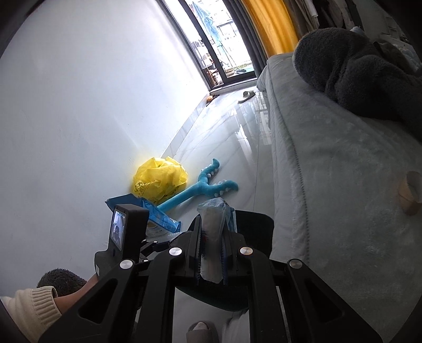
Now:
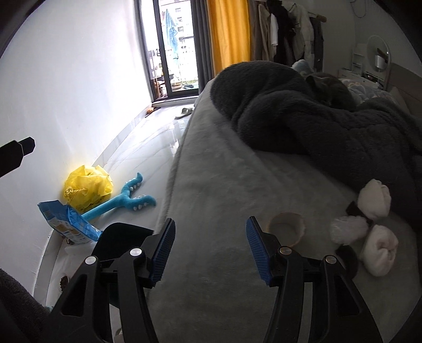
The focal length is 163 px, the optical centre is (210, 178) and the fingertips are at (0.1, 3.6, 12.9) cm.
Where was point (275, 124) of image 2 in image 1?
[372, 87]
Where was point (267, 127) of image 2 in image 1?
[366, 91]
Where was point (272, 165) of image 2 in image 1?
[378, 130]
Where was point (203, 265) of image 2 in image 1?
[365, 233]
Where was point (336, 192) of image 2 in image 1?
out of view
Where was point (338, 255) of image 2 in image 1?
out of view
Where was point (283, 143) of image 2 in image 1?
[379, 108]
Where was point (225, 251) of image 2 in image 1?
[379, 214]
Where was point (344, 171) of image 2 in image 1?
out of view
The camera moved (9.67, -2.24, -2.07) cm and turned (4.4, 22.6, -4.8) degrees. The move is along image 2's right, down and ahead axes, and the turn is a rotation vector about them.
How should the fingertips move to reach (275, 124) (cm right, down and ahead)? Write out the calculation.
In image 1: (372, 87)
Lens distortion: too large to triangulate
Estimated depth ≈ 25.4 cm
Right of the camera ≈ 11.1 cm
Down from the camera ≈ -9.3 cm
Offset = (right, down, depth) - fingertips = (11.1, -9.3, 25.4) - (0.1, 3.6, 12.9) = (11.0, -12.9, 12.5) cm
Between the fingers? no
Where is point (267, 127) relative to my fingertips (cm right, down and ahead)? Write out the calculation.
In image 1: (366, 91)
Lens distortion: too large to triangulate
Estimated depth ≈ 26.3 cm
Right of the camera ≈ 9.9 cm
Down from the camera ≈ -8.9 cm
Offset = (right, down, depth) - fingertips = (9.9, -8.9, 26.3) - (0.1, 3.6, 12.9) = (9.8, -12.5, 13.4) cm
Between the fingers? no
